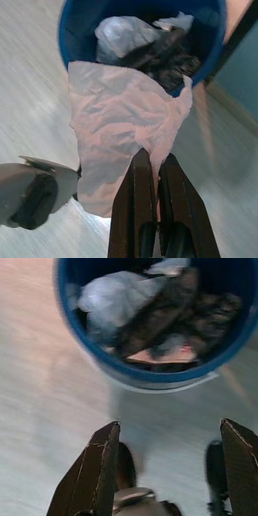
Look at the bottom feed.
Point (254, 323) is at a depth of 391 millimeters.
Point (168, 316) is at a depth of 458 millimeters.
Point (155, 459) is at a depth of 611 millimeters.
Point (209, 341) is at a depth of 440 millimeters.
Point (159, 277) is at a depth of 470 millimeters.
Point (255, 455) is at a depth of 80 millimeters.
